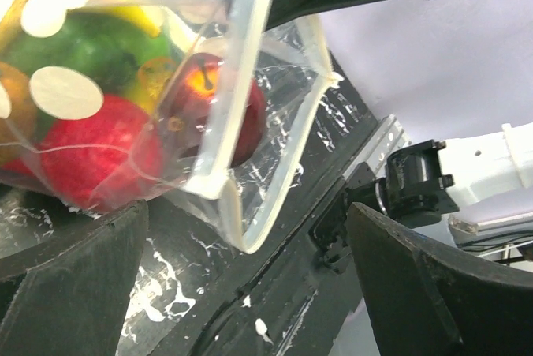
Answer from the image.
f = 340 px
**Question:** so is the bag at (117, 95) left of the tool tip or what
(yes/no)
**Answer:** Yes

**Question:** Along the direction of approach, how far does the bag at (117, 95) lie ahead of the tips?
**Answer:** 4.2 cm more.

